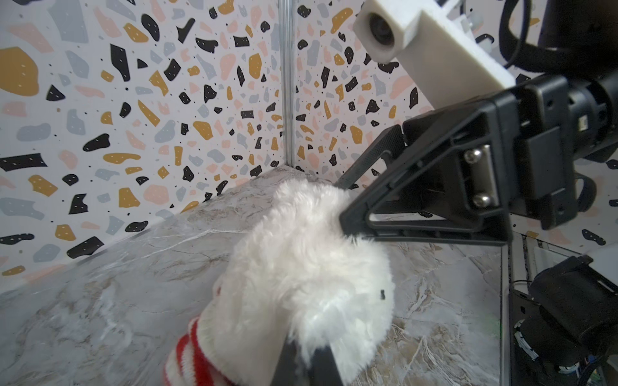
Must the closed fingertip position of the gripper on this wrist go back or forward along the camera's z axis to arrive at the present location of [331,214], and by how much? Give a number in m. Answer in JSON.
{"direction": "forward", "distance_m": 0.043}

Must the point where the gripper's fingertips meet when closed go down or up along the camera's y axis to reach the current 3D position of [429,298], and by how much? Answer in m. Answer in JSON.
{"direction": "down", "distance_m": 0.117}

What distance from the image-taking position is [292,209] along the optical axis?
5.52 inches

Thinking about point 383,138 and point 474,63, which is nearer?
point 474,63

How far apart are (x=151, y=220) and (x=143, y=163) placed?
5.73 inches

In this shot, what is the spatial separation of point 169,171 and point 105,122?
0.519ft

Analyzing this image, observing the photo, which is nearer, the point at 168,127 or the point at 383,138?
the point at 383,138

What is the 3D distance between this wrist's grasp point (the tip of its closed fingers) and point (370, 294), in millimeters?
40

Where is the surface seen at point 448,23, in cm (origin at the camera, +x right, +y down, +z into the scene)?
(7.5, -8.8, 11.3)

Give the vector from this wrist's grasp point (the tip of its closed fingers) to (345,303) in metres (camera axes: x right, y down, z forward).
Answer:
(0.020, -0.007, 0.007)

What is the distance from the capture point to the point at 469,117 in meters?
0.10

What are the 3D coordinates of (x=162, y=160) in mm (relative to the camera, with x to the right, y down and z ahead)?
(-367, -103, 557)

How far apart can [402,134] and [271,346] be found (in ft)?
0.53

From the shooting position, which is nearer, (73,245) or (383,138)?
(383,138)

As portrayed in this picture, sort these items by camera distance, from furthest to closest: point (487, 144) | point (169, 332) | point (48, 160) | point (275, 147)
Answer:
point (275, 147), point (48, 160), point (169, 332), point (487, 144)

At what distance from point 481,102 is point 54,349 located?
0.57m

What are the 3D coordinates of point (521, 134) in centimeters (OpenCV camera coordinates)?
(10.2, -3.1, 10.2)

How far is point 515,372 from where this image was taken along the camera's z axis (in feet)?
1.03

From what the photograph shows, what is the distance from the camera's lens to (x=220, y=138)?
2.179 feet

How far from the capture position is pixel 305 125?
2.740 ft

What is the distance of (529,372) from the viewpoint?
312 mm

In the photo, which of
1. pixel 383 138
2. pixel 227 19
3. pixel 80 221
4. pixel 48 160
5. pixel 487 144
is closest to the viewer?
pixel 487 144

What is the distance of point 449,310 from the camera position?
0.39 metres

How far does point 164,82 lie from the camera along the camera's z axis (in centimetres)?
50.9

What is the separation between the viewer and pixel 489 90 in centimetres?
11.5

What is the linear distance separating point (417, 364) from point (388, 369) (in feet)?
0.15

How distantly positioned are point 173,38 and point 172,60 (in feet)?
0.14
